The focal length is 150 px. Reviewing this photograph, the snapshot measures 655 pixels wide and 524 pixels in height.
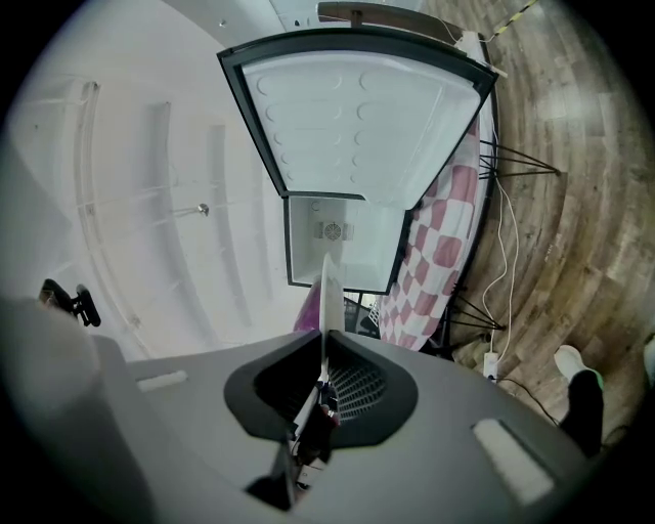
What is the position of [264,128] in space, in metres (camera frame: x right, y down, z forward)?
(-0.142, -0.290, 0.266)

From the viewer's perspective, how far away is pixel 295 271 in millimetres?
694

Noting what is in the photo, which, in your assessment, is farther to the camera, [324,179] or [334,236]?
[334,236]

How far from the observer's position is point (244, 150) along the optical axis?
3.021 metres

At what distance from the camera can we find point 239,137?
265.8 cm

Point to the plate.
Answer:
(329,291)

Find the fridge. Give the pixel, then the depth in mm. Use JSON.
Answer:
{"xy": [333, 246], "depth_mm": 831}

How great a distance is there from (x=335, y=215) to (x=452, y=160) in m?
0.549

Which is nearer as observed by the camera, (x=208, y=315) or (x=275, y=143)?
(x=275, y=143)

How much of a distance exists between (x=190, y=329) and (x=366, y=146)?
3.913 m

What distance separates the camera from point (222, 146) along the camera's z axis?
2.504m

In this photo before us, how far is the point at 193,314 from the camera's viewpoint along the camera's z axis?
2442mm

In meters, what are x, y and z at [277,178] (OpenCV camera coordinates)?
(-0.149, -0.237, 0.410)

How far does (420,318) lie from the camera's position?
1.507ft

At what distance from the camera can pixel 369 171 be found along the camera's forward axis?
14.41 inches

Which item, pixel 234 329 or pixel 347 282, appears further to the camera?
pixel 234 329

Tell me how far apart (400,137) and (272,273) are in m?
3.560

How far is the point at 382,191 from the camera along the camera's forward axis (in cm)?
41.6

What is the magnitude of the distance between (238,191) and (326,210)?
3.599 m
